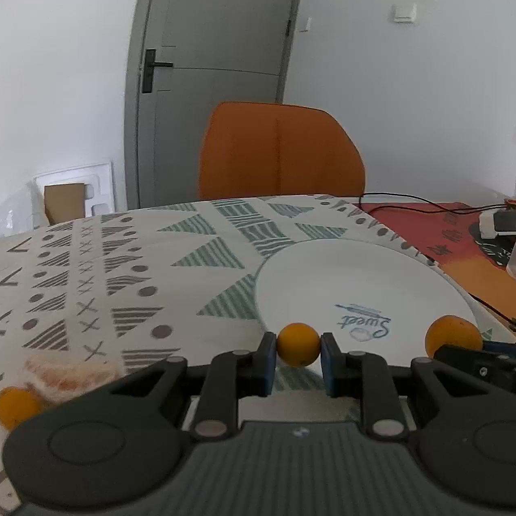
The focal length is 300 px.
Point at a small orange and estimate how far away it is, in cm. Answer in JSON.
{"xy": [298, 349], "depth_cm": 13.9}
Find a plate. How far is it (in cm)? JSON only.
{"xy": [368, 277], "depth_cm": 31.8}
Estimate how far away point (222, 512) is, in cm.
3.6
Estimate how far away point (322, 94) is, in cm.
126.1
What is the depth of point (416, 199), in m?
0.696
